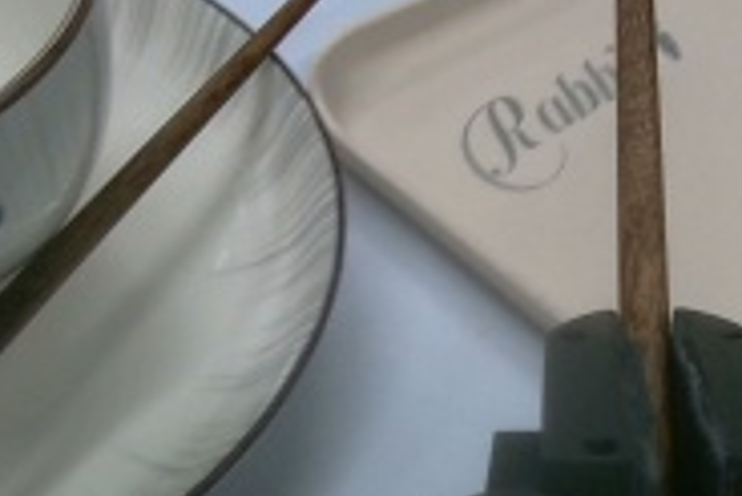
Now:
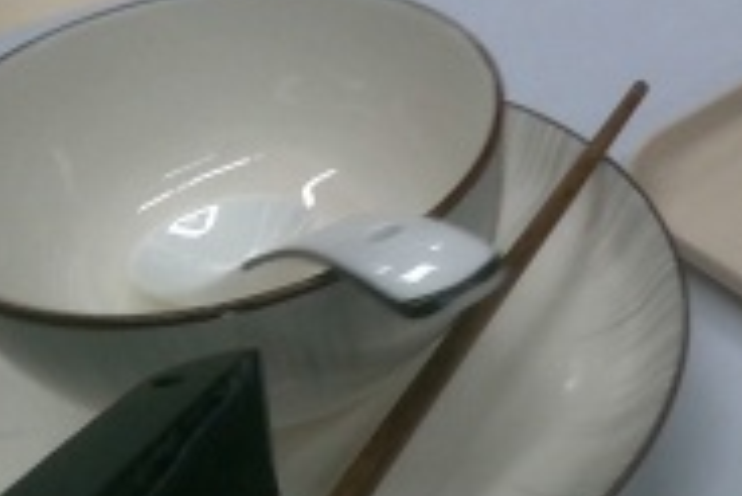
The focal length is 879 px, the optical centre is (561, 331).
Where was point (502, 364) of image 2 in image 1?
[124, 297]
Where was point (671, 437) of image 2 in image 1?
[325, 390]
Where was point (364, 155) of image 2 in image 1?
out of view
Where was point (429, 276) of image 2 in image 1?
out of view
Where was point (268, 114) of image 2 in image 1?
out of view
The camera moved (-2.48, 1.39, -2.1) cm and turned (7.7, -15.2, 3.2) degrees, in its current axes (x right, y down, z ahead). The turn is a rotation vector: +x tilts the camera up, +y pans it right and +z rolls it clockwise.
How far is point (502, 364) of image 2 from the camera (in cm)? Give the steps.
In image 1: (124, 297)
Lens distortion: small
With the camera's turn undone = (124, 297) rotated by (-7.7, 15.2, -3.2) degrees = (387, 430)
Shift in x = 387 - 502 = -115 px
Pixels from centre = 387 - 561 = -174 px
Depth = (focal length · move right - pixels from centre · move ahead) / shift = (879 · (-2.48) - (-174) · (-2.1)) / (-115) = (-2179.92 - 365.4) / (-115) = -2545.32 / (-115) = 22.1 cm
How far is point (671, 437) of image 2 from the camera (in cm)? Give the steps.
In image 1: (325, 390)
Lens distortion: small
With the camera's turn undone = (325, 390) rotated by (-7.7, 15.2, -3.2) degrees = (569, 514)
Shift in x = 569 - 671 = -102 px
Pixels from centre = 569 - 561 = 8 px
Depth = (focal length · move right - pixels from centre · move ahead) / shift = (879 · (-2.48) - 8 · (-2.1)) / (-102) = (-2179.92 - (-16.8)) / (-102) = -2163.12 / (-102) = 21.2 cm
